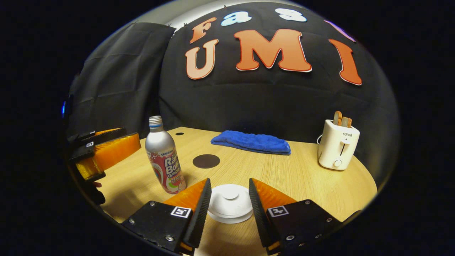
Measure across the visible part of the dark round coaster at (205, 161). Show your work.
Physical span ≈ 9.5 cm
Edges: (192, 161), (220, 161)
Span in the image = 220 - 192 = 28 px
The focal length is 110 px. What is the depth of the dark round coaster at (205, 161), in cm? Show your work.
Depth = focal length · physical span / span in the image = 110 · 9.5 / 28 = 37.3 cm
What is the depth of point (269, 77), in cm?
45.3
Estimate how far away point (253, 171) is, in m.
0.317
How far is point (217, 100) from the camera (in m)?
0.634
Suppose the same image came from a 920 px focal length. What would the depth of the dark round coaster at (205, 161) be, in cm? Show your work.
Depth = focal length · physical span / span in the image = 920 · 9.5 / 28 = 312.1 cm
